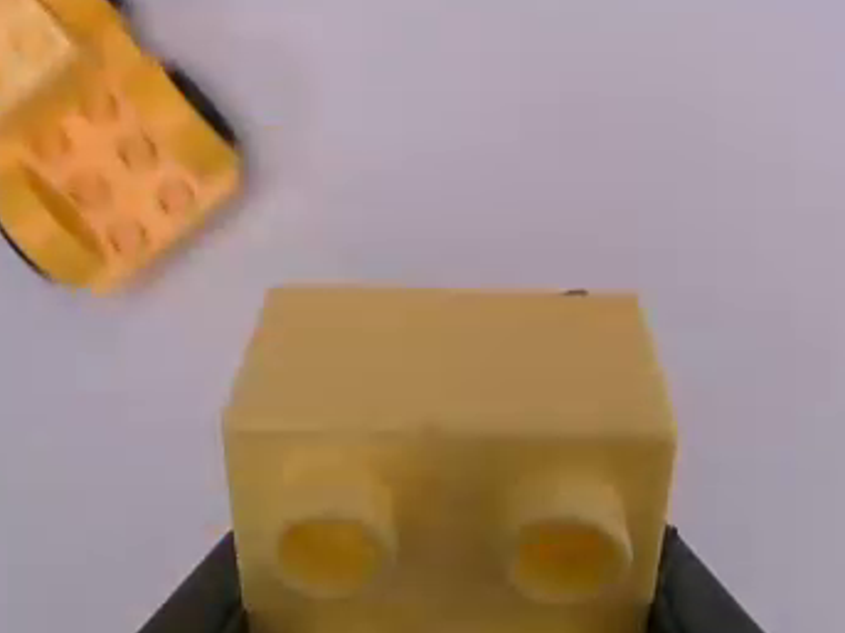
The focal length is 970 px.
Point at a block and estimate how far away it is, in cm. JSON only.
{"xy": [449, 456], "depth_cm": 6.8}
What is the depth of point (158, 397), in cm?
26.7
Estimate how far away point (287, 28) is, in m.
0.269
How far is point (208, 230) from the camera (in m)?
0.268
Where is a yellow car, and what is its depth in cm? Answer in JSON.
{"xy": [6, 50], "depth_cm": 22.7}
